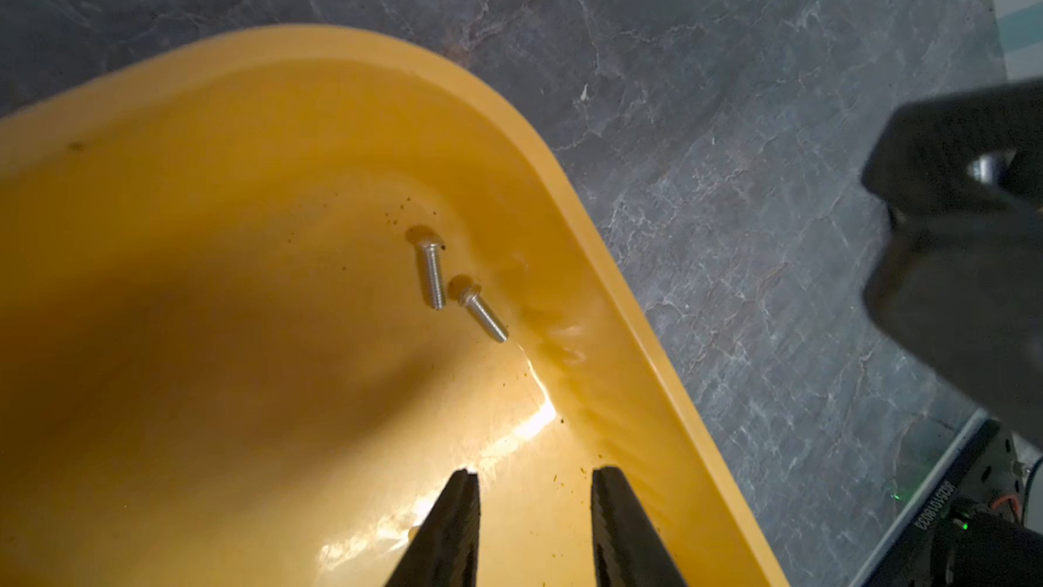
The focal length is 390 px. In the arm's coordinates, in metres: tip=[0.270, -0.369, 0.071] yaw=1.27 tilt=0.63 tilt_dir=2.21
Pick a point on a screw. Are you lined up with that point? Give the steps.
Screw: pixel (471, 301)
Going straight down, the gripper lands at: (468, 425)
Gap right in the image ≈ -0.001 m
Gap up in the image ≈ 0.043 m
Image right, in the arm's axes = (cos(yaw), sin(yaw)) = (cos(1.27), sin(1.27)) = (0.296, 0.955)
Image up, in the arm's axes = (-sin(yaw), cos(yaw)) = (-0.955, 0.296)
Move = gap right * image right + gap up * image up = -0.001 * (0.296, 0.955) + 0.043 * (-0.955, 0.296) = (-0.041, 0.012) m
Target = tip + move = (0.270, -0.369) + (-0.041, 0.012) = (0.229, -0.357) m
Length of the move = sqrt((-0.041)^2 + 0.012^2) = 0.043 m
Lined up (within 0.02 m)? 0.043 >= 0.02, so no
